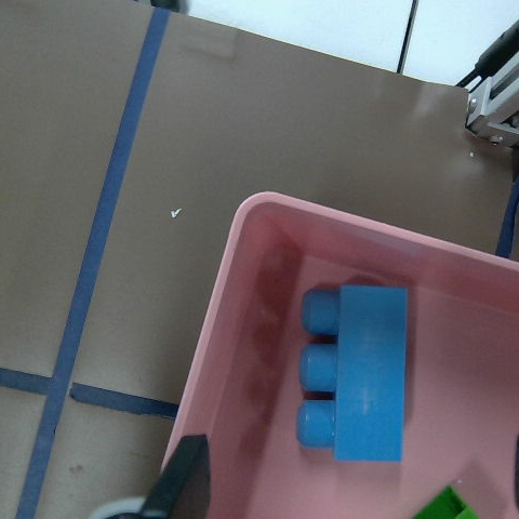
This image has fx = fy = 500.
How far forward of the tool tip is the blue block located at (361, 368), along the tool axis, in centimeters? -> Around 11 centimeters
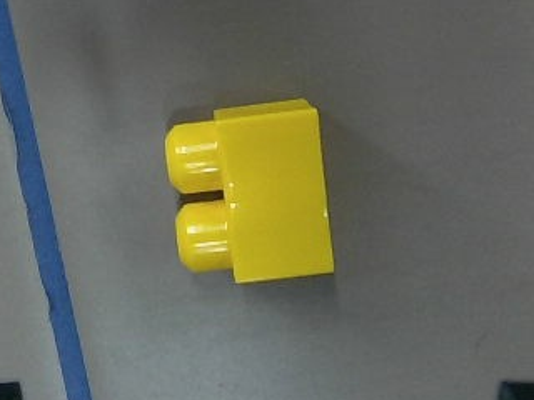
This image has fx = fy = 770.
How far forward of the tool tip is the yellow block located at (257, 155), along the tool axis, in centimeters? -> Around 12 centimeters
